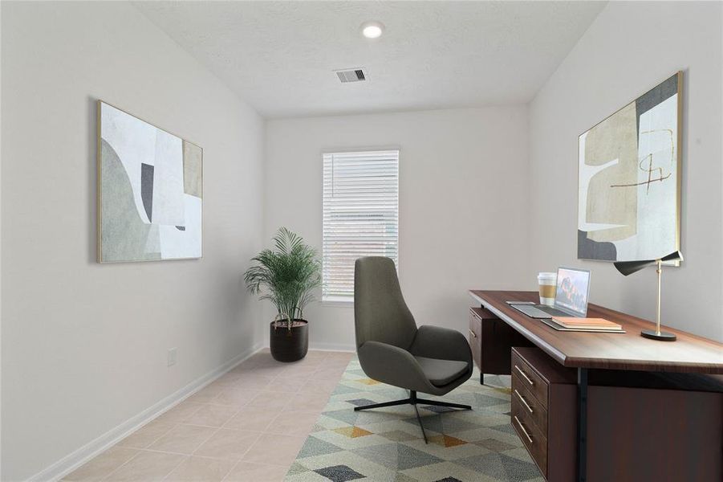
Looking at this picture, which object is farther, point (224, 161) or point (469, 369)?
point (224, 161)

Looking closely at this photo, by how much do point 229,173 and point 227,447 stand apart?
2.38 metres

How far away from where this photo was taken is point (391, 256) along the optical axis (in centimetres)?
414

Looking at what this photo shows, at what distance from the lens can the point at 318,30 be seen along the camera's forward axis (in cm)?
254

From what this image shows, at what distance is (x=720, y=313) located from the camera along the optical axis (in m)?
1.44

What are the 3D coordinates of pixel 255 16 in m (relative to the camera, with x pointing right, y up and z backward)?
(-0.68, 1.45, -2.40)

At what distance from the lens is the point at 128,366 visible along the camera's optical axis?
7.70 ft

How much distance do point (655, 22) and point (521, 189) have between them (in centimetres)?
216

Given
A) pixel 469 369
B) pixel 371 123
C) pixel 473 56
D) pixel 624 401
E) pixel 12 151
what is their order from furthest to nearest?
1. pixel 371 123
2. pixel 473 56
3. pixel 469 369
4. pixel 12 151
5. pixel 624 401

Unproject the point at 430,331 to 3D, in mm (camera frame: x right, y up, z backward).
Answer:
(512, -670, -2758)

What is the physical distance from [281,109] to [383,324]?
267 centimetres

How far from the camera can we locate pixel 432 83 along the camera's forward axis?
339cm

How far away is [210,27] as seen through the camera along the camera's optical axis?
8.36 ft

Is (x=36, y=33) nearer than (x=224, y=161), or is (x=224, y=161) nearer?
(x=36, y=33)

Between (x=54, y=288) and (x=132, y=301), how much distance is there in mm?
535

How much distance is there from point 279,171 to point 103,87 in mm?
2296

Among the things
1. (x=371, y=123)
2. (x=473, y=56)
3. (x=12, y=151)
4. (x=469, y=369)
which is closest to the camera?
(x=12, y=151)

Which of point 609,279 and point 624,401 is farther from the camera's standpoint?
point 609,279

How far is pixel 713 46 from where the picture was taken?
1471 mm

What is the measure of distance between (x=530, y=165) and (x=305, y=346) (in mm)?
2977

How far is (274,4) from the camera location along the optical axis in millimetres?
2279

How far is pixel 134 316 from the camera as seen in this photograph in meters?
2.39

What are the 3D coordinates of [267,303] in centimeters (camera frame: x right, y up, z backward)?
(-109, -72, -433)
